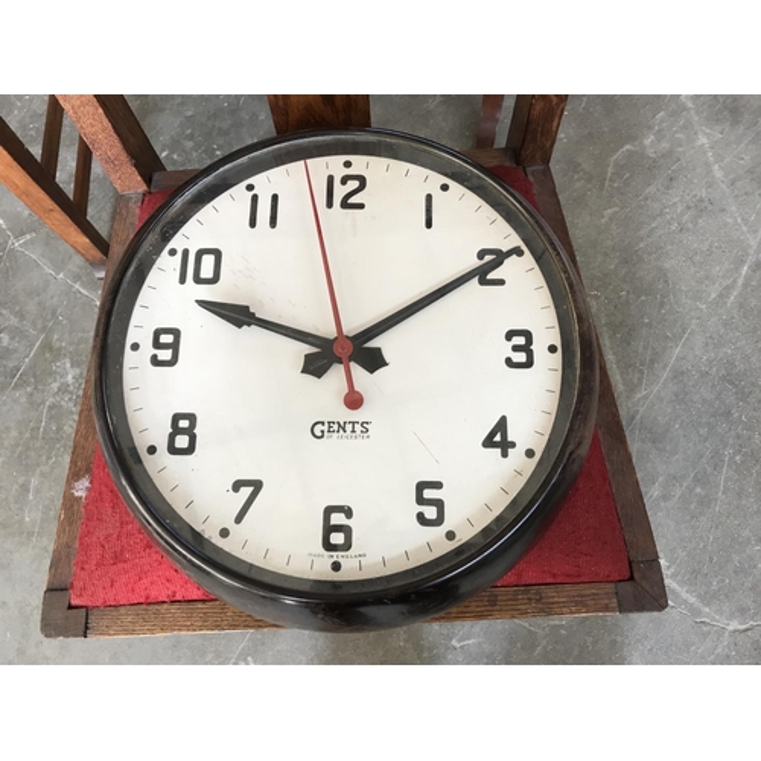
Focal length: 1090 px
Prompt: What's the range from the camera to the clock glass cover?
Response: 29.8 inches or so.

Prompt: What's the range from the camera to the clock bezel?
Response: 27.6 inches or so.

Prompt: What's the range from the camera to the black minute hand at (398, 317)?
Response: 30.3 inches or so.

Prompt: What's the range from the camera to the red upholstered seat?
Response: 32.3 inches or so.

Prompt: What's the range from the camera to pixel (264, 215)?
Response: 31.6 inches or so.

